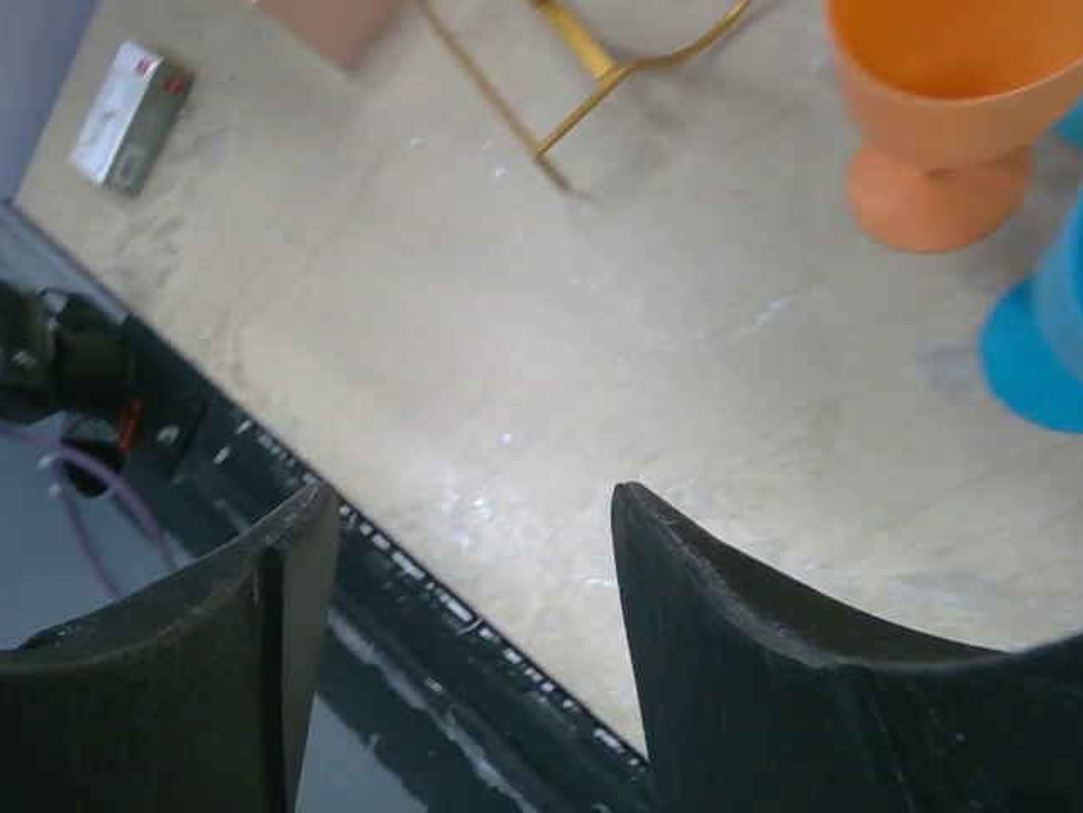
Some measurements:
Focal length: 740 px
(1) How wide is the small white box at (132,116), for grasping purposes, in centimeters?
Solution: About 6.3 cm across.
